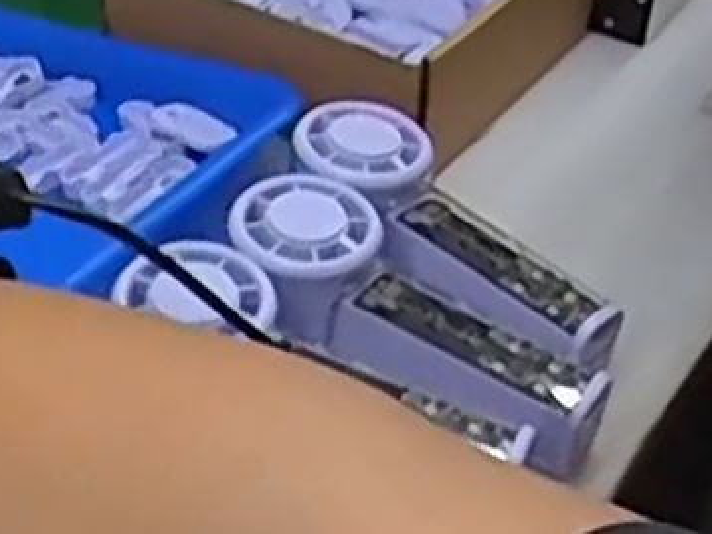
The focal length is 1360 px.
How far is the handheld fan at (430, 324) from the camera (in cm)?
50.4
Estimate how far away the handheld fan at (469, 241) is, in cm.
53.9
